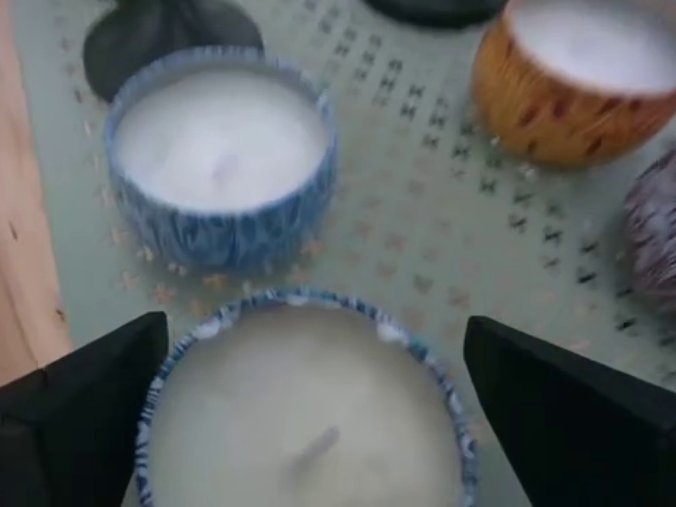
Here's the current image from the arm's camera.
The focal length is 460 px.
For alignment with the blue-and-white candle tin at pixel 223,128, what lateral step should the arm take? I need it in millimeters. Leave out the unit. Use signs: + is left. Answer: 25
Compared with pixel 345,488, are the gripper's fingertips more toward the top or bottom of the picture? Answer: top
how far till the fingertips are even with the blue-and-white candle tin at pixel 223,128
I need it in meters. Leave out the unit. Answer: 0.04
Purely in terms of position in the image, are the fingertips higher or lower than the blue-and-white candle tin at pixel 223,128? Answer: lower
